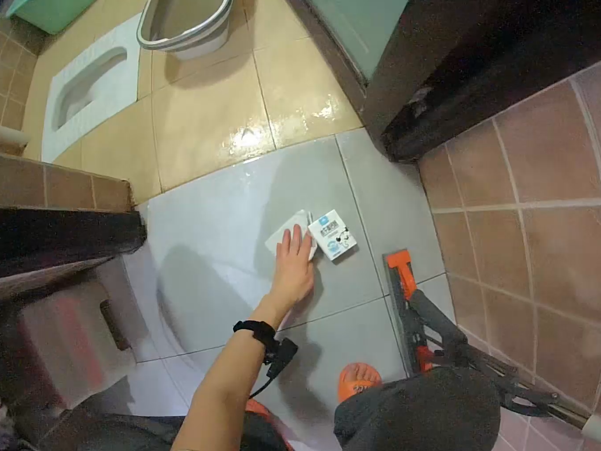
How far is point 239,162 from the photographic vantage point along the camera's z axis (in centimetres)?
59.4

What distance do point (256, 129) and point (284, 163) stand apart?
0.358 feet

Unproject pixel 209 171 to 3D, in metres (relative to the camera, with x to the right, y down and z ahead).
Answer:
(-0.213, -0.123, 0.598)

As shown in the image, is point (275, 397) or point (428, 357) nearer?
point (428, 357)

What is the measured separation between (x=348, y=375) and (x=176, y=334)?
42.9 cm

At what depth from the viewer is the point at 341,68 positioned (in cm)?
53.8

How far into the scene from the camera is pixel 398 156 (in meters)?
0.54

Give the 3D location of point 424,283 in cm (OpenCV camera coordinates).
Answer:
(30.3, 14.3, 60.9)

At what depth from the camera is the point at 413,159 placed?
529mm

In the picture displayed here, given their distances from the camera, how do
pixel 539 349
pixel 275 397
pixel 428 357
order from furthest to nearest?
pixel 275 397 → pixel 428 357 → pixel 539 349

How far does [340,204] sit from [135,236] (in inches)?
20.30

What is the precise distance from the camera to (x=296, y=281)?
1.630 ft

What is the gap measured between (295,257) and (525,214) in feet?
1.35

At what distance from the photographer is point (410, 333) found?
52.7cm

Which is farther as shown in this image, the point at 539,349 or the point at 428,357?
the point at 428,357

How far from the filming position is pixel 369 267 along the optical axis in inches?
22.69

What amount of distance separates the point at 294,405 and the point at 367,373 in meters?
0.21

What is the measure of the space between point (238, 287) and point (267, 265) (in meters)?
0.09

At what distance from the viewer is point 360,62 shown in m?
0.44

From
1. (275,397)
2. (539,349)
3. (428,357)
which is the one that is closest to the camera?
(539,349)

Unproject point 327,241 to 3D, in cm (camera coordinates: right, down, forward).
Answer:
(5.4, 3.2, 53.6)

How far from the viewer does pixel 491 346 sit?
0.41 m
